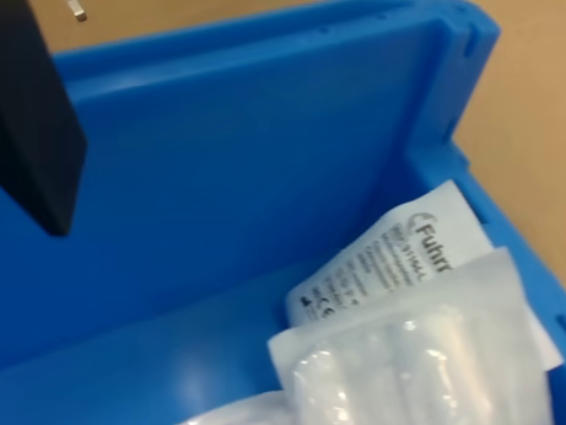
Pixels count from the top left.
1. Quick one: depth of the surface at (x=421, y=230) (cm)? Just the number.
25.4
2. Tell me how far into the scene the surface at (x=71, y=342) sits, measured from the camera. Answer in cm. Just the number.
29.1
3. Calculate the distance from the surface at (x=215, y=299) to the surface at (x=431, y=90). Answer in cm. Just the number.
12.0
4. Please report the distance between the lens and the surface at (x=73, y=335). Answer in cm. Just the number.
28.8
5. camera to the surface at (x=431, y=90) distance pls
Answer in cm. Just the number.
25.2
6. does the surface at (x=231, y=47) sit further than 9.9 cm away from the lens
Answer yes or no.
yes
